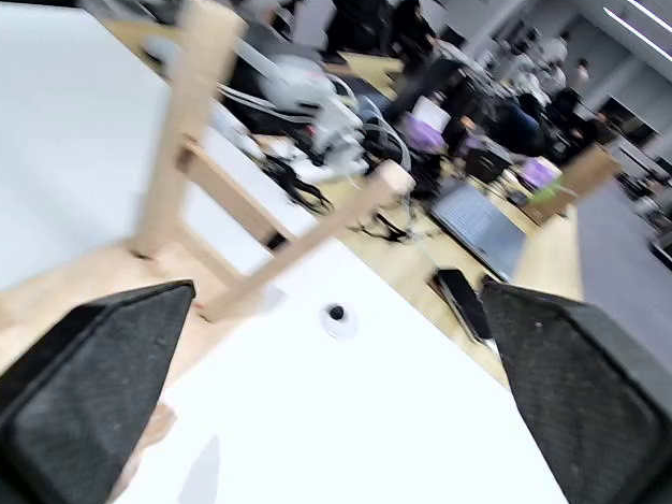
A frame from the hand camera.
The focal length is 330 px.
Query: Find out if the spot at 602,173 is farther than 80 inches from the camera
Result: no
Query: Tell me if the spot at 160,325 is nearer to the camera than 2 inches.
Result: no
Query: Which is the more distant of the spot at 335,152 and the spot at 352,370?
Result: spot at 335,152
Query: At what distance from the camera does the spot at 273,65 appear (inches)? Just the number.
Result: 23.7
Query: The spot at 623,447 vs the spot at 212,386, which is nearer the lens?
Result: spot at 623,447
